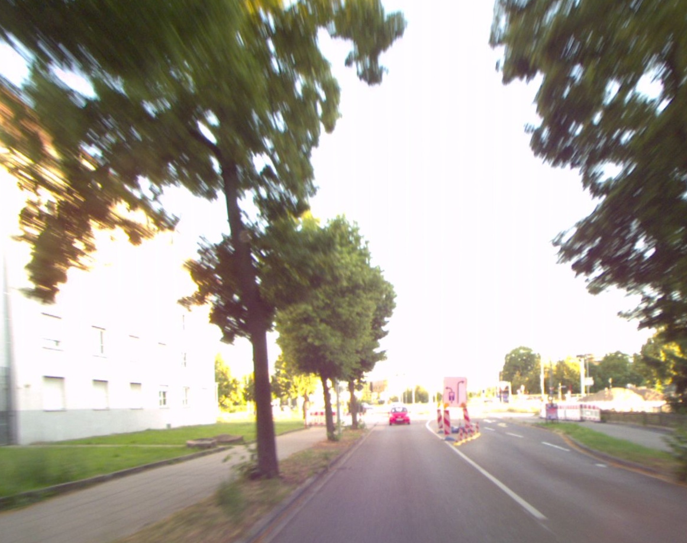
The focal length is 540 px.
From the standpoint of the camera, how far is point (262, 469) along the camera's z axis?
977 centimetres

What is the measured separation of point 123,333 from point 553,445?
78.1 feet

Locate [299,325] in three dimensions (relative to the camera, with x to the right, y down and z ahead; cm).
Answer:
(-148, 199, 1944)

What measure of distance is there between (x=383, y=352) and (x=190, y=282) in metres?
19.5

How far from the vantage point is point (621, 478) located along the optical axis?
1001 centimetres

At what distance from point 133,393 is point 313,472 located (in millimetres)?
22478

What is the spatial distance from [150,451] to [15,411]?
7.64 m

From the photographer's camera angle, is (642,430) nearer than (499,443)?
No

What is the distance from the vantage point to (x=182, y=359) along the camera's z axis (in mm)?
38650

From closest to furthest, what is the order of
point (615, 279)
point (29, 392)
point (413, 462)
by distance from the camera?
point (615, 279)
point (413, 462)
point (29, 392)

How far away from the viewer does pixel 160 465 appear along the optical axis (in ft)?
46.5

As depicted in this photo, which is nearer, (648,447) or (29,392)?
(648,447)

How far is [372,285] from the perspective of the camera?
67.4 ft

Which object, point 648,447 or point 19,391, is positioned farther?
point 19,391

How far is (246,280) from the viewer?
10.6 m

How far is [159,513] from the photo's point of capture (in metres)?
8.07

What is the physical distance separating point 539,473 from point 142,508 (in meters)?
8.20

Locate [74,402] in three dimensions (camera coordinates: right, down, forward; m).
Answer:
(-12.37, 6.14, 25.56)

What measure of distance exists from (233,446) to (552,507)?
15.7 m

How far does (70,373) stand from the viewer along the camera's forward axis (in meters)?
25.6

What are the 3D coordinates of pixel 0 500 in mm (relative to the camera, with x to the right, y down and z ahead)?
(-5332, 3564, 8343)

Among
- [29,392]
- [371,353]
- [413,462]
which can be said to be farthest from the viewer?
[371,353]

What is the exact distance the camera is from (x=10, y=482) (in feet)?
32.8
